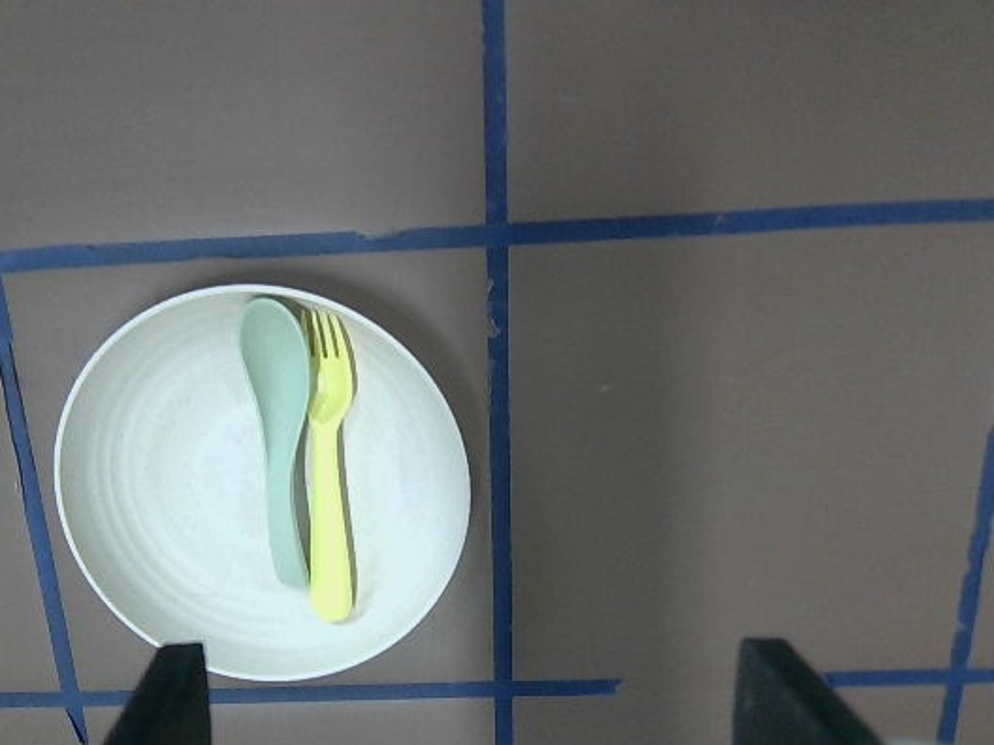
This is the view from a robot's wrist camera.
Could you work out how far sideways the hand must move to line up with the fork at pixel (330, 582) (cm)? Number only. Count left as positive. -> +5.6
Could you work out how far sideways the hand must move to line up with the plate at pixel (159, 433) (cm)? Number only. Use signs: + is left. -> +14.1
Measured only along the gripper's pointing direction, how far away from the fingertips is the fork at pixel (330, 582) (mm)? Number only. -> 269
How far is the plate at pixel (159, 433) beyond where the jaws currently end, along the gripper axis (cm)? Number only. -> 27.9
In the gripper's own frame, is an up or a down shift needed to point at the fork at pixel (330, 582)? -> down
